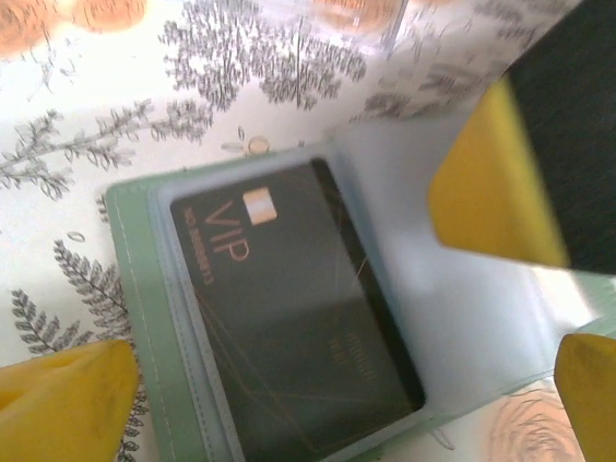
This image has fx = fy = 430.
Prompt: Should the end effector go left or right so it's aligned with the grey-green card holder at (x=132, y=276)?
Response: left

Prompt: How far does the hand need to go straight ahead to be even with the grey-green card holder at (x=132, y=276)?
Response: approximately 3.8cm

